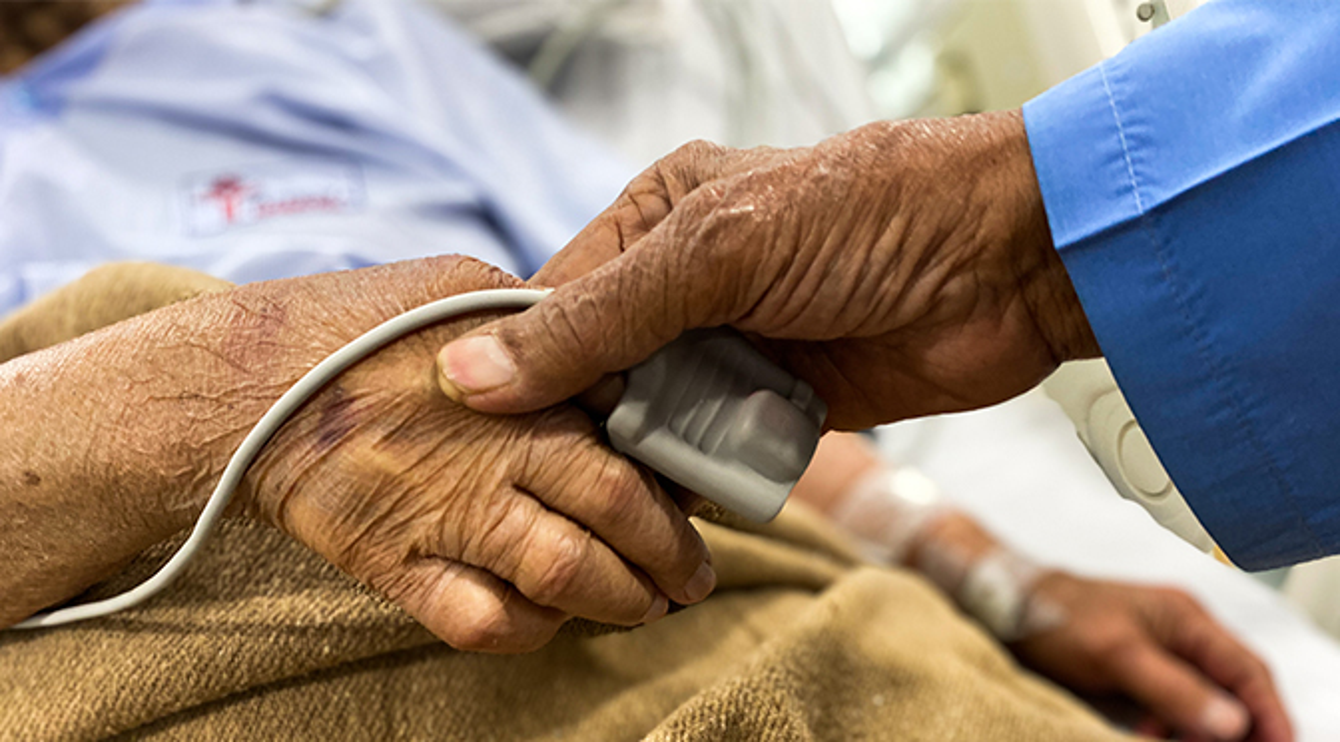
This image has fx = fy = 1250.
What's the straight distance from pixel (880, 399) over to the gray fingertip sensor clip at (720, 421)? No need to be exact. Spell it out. Seven centimetres.
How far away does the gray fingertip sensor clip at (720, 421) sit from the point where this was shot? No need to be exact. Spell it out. Thirty-three centimetres.
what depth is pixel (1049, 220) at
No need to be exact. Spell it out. Thirty-four centimetres.
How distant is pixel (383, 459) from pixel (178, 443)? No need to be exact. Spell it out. Six centimetres.
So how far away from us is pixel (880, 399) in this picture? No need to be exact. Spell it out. Thirty-eight centimetres.
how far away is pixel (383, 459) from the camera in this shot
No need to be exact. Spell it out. Thirty-three centimetres.
